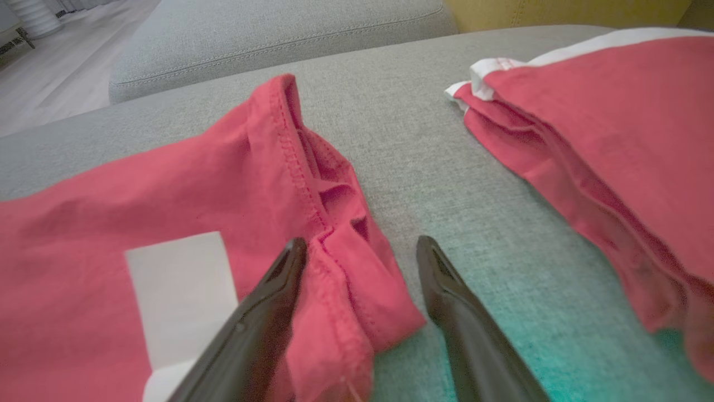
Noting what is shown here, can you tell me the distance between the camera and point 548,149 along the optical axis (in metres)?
0.105

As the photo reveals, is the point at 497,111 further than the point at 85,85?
No

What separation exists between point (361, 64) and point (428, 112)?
0.097 meters

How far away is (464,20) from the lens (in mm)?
432

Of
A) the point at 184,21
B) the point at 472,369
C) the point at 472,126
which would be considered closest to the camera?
the point at 472,369

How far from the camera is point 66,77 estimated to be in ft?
4.480

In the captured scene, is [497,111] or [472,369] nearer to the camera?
[472,369]

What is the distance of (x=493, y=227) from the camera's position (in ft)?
0.344

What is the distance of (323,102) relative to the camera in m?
0.174

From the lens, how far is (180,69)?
368 mm

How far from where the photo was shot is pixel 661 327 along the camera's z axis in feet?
0.249

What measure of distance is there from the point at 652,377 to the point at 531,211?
6.2 centimetres

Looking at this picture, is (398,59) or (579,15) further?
(579,15)

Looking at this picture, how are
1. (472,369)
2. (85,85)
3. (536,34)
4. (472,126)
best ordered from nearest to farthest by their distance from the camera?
(472,369)
(472,126)
(536,34)
(85,85)

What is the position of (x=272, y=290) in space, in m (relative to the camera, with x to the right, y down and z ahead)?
(-0.025, 0.020, 0.081)

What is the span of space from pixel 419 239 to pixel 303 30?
0.403 m

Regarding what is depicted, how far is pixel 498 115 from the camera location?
0.124m

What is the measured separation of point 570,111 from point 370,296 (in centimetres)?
9.8

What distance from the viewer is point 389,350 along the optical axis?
0.083 m

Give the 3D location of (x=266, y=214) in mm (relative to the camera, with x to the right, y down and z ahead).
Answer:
(-36, -4, 108)

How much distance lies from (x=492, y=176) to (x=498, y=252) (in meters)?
0.039

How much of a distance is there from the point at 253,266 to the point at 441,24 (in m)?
0.476

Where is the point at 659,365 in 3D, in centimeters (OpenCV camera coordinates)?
(8.7, 4.1, 7.4)
